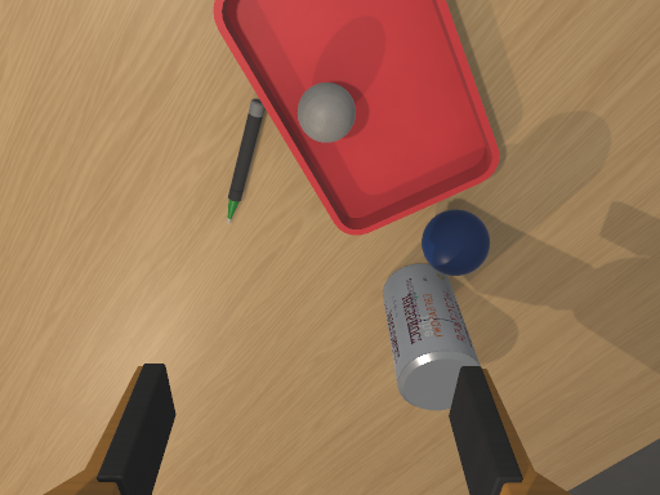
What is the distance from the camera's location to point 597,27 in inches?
13.86

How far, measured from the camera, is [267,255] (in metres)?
0.46

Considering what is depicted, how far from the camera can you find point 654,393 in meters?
0.56

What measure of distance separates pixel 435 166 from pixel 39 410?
1.723 feet

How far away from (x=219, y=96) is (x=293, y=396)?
34.5 centimetres

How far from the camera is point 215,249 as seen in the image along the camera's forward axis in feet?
1.48

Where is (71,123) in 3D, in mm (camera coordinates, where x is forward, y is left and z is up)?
(386, 205, 98)

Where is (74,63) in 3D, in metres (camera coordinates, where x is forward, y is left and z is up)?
(0.362, 0.190, 0.136)

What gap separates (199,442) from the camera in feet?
1.99

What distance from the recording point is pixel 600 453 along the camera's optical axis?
2.052ft

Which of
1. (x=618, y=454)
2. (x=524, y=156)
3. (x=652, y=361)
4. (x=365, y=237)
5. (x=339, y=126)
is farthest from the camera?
(x=618, y=454)

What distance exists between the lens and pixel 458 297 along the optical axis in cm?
48.5

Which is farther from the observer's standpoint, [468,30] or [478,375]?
[468,30]

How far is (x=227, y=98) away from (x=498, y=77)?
0.681 ft

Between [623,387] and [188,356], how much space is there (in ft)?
1.61

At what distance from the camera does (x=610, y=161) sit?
16.08 inches

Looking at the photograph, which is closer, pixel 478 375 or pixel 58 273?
pixel 478 375
